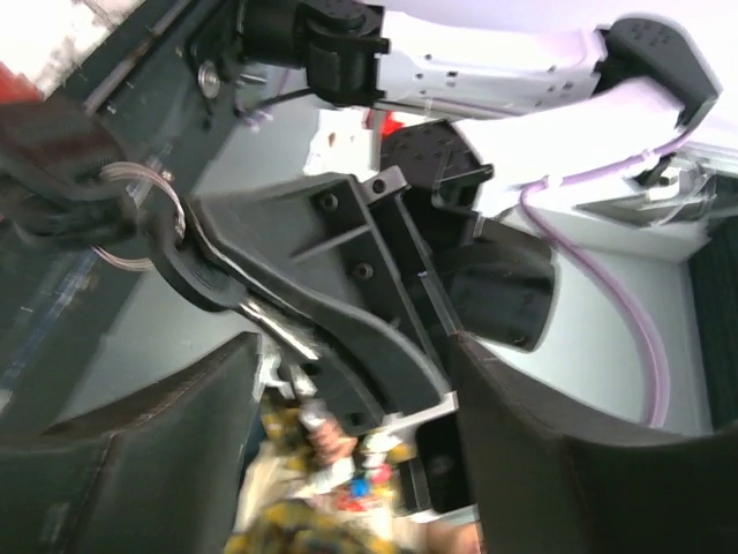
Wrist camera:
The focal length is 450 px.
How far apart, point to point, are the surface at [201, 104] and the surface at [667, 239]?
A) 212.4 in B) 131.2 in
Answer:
B
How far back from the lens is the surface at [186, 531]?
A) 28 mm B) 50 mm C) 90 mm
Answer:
C
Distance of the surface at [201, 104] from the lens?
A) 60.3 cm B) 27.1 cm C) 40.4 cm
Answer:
C
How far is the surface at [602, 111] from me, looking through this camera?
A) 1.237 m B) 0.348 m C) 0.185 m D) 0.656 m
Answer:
B
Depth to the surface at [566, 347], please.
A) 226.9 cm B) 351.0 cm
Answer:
A
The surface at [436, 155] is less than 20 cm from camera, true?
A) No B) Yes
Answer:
A
